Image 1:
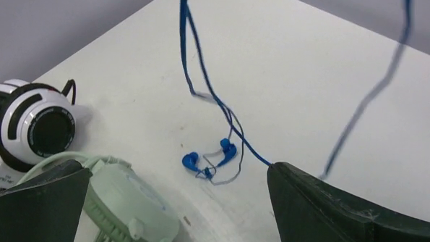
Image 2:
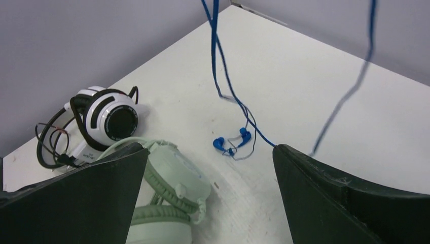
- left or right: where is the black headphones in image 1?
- left
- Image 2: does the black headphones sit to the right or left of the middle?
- left
